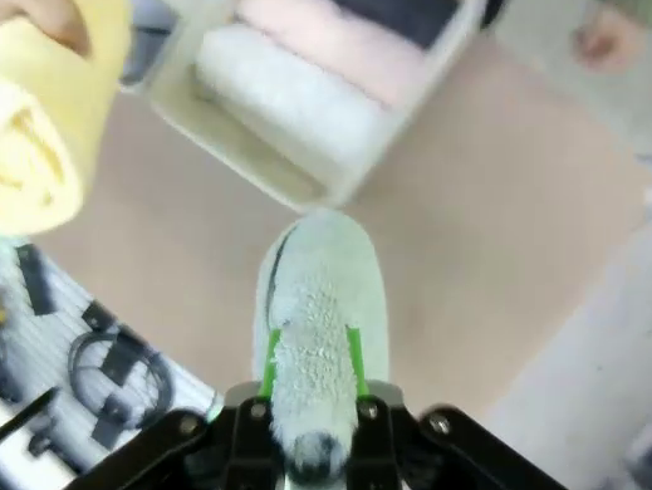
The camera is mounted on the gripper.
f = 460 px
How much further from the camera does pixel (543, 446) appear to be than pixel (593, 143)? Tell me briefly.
Something like 1.051m.

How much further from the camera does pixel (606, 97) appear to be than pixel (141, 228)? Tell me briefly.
Something like 0.691m.

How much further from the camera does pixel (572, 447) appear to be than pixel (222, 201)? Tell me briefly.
Something like 0.960m.

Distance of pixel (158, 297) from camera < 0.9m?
Yes

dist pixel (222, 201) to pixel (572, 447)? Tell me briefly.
About 1.716m, straight-line.

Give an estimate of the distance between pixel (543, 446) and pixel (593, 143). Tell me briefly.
Somewhere around 1.491m.

